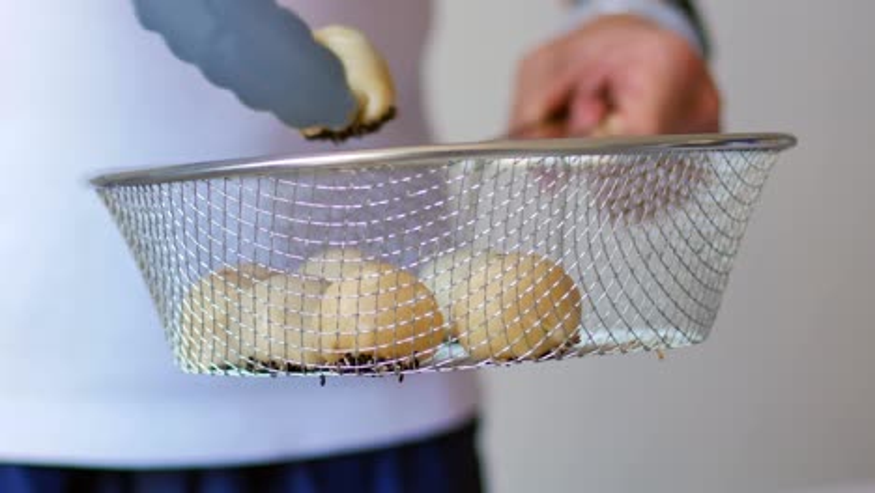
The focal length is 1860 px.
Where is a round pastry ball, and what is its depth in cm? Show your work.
Position in the image: (516, 309)
Edge pixels: (455, 322), (580, 295)
Size in the image = sqrt((580 - 455)**2 + (322 - 295)**2) = 128 px
True size ~ 3.9 cm
Distance = focal length * true size / size in the image = 1860 * 3.9 / 128 = 56.7 cm
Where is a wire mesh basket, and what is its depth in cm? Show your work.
Position in the image: (442, 253)
Edge pixels: (144, 269), (745, 225)
Size in the image = sqrt((745 - 144)**2 + (269 - 225)**2) = 603 px
True size ~ 18.8 cm
Distance = focal length * true size / size in the image = 1860 * 18.8 / 603 = 58.0 cm
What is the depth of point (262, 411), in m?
0.666
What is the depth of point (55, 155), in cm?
65.0
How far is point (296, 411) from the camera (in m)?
0.672
